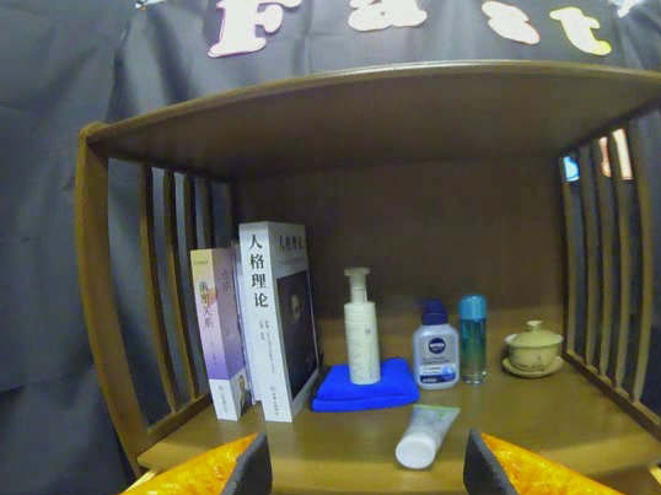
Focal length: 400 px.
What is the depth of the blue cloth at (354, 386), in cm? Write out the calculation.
True size ≈ 12.7 cm
Edges: (316, 391), (413, 379)
Apparent size = √((413 - 316)² + (391 - 379)²) = 98 px
Depth = focal length × true size / apparent size = 400 × 12.7 / 98 = 51.8 cm
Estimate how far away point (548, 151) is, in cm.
51.9
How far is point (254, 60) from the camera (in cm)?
97.9
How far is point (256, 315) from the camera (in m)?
0.436
